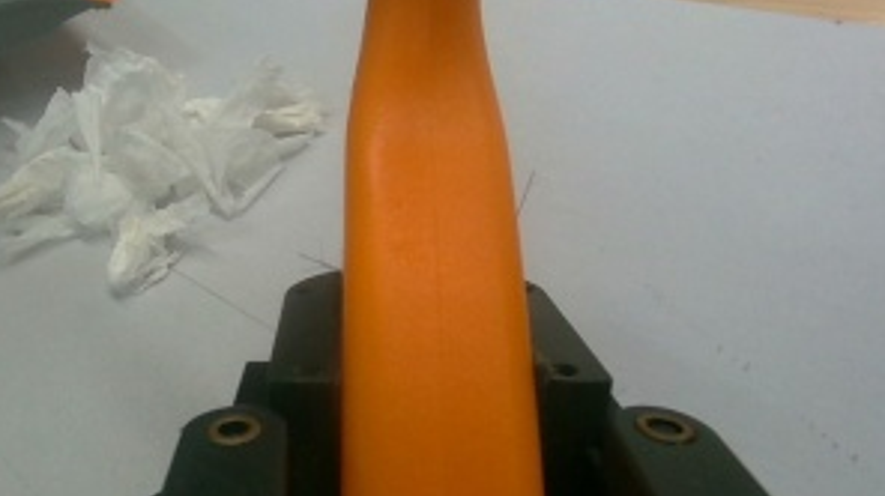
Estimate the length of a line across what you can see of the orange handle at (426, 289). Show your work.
Actual span ≈ 2.2 cm
Edge pixels: (345, 289), (524, 289)
Apparent span = 524 − 345 = 179 px
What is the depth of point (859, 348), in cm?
19.4
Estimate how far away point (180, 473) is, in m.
0.064
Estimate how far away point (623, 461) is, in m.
0.069
